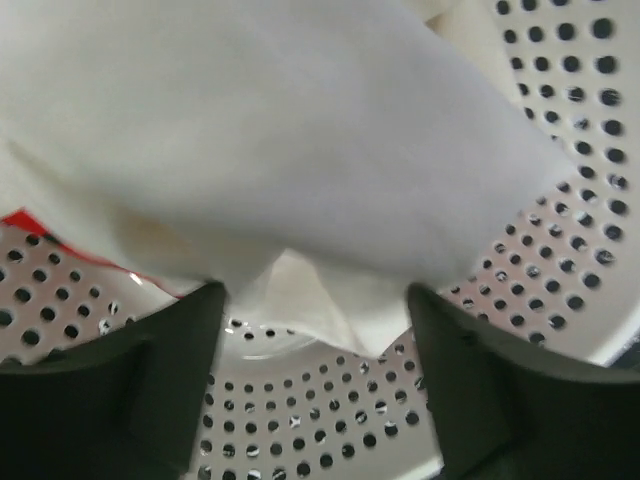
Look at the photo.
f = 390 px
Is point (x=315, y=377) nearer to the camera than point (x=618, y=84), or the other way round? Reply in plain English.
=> Depth-wise, of point (x=618, y=84) and point (x=315, y=377), the nearer is point (x=618, y=84).
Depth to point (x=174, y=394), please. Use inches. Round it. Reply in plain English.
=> In camera coordinates, point (x=174, y=394) has a depth of 4 inches.
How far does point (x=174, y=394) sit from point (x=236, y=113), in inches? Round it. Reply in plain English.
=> The Euclidean distance from point (x=236, y=113) to point (x=174, y=394) measures 4 inches.
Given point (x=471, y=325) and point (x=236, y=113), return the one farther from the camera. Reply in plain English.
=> Of point (x=471, y=325) and point (x=236, y=113), the one sitting further away is point (x=236, y=113).
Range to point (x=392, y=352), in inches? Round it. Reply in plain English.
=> Point (x=392, y=352) lies at roughly 8 inches from the camera.
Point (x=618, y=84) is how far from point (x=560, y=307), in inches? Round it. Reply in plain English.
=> The straight-line distance between point (x=560, y=307) and point (x=618, y=84) is 4 inches.
